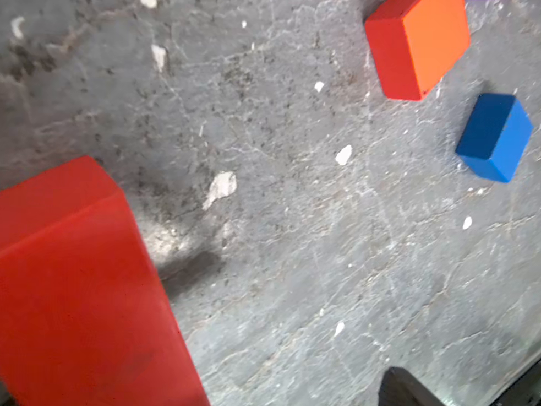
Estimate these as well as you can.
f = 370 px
If the orange-red block at (416, 28) were pushed to the left in the image, would it end up nearer the photo's centre? Answer: Yes
To line up the gripper with the orange-red block at (416, 28), which way, left or right, should the orange-red block at (416, 28) be moved in the camera's view? Answer: Left
